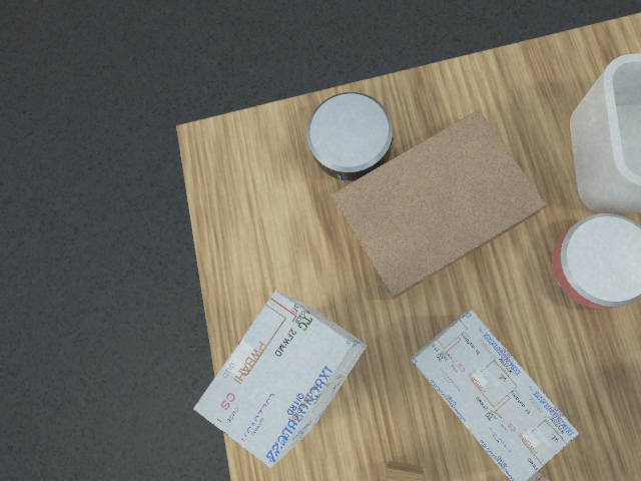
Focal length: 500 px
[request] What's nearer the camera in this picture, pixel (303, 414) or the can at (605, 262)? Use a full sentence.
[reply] Of pixel (303, 414) and the can at (605, 262), the camera is closer to pixel (303, 414).
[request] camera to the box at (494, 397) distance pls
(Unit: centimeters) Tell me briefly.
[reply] The box at (494, 397) lies at roughly 38.7cm from the camera.
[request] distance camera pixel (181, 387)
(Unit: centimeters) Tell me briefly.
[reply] The picture puts pixel (181, 387) at a depth of 136.1cm.
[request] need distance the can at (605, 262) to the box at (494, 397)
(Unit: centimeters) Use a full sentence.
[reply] Between the can at (605, 262) and the box at (494, 397), the distance is 16.1cm.
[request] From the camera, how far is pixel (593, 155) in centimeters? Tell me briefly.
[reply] From the viewpoint of this photo, pixel (593, 155) is 43.5cm away.
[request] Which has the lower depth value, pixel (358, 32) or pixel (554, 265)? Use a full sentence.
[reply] Looking at pixel (358, 32) and pixel (554, 265), what sits nearer the lens is pixel (554, 265).
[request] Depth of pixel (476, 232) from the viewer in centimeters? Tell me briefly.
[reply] The camera is separated from pixel (476, 232) by 45.4cm.
